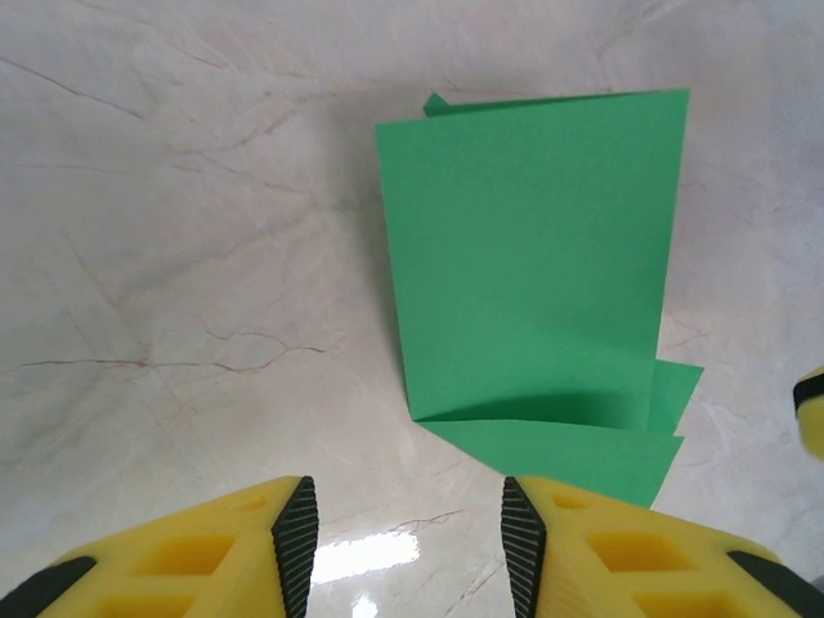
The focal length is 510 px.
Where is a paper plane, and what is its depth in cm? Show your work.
Location: (528, 258)
Endpoints: (396, 308), (663, 295)
Size in pixels = sqrt((663 - 396)^2 + (308 - 295)^2) = 267 px
Physical size ≈ 9.4 cm
Distance from the camera = focal length * physical size / size in pixels = 510 * 9.4 / 267 = 18.0 cm
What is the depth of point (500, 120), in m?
0.146
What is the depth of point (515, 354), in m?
0.178
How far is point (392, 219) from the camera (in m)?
0.153
